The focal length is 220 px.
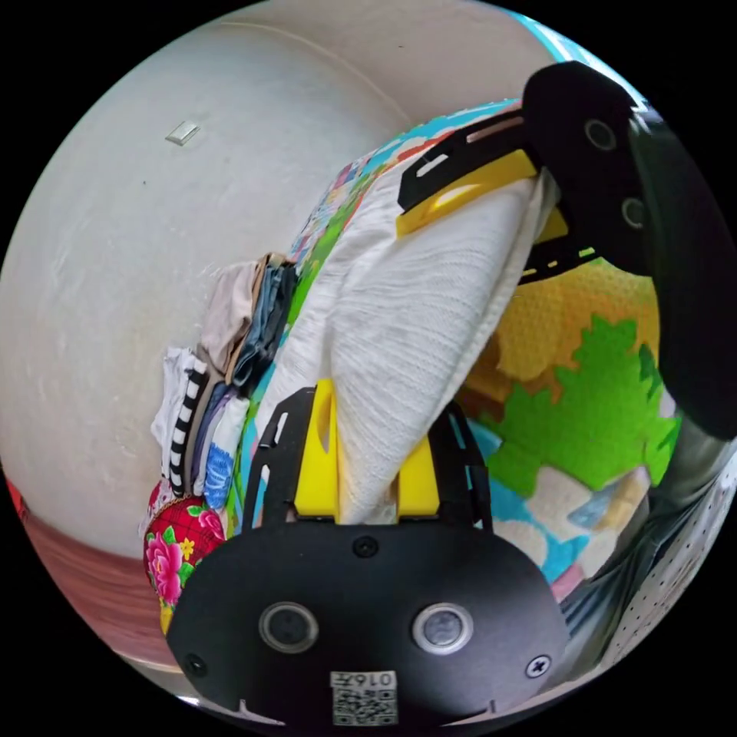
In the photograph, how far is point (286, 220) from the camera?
902mm

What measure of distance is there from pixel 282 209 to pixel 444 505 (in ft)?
4.276

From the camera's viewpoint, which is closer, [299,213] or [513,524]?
[513,524]

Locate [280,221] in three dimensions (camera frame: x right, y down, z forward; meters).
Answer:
(-0.480, -0.798, 0.885)

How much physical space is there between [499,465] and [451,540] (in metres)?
0.151

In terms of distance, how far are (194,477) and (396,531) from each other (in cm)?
95.8

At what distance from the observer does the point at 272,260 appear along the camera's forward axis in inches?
22.80

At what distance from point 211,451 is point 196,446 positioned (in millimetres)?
60

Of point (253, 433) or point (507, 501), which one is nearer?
point (507, 501)

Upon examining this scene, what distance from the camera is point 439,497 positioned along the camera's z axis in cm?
6.3

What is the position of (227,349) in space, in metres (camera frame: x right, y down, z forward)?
(-0.455, -0.083, 0.581)

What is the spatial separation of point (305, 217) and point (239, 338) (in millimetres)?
840

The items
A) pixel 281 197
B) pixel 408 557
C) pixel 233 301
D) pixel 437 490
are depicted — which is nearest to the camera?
pixel 408 557

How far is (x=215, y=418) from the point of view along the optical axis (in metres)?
0.637

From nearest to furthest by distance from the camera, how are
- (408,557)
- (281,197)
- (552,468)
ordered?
(408,557) < (552,468) < (281,197)

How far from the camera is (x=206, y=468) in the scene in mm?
626

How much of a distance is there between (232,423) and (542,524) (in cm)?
82.0

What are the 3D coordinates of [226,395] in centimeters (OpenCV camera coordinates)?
(-51.9, 6.9, 65.9)

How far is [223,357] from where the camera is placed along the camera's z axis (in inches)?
23.31

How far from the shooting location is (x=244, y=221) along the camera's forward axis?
77.0cm

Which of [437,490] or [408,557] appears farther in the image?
[437,490]

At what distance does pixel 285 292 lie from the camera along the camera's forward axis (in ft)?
2.103

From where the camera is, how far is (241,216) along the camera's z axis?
750 millimetres
